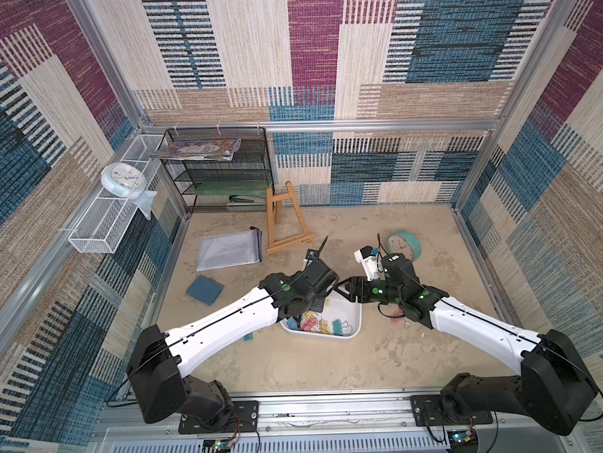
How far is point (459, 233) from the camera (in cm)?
114.6
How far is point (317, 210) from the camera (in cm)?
122.5
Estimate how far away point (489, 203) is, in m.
1.052
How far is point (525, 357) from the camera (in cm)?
43.5
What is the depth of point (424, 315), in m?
0.602
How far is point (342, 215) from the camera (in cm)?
120.3
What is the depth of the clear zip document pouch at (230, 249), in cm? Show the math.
Physical size ≈ 24.3 cm
Opposite edges: (198, 254), (261, 244)
Apparent size = √((261 - 198)² + (254 - 244)²) = 64 px
Focal length ≈ 290 px
Distance = focal length · physical size / apparent size = 290 · 24.3 / 64 = 110.1 cm
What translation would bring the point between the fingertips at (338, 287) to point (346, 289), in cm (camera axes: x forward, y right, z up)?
1.6, 2.5, -0.7
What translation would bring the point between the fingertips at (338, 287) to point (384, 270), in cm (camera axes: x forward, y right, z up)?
-14.8, 9.1, 6.7
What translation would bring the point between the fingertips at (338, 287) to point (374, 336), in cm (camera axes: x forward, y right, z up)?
6.9, 11.5, -16.2
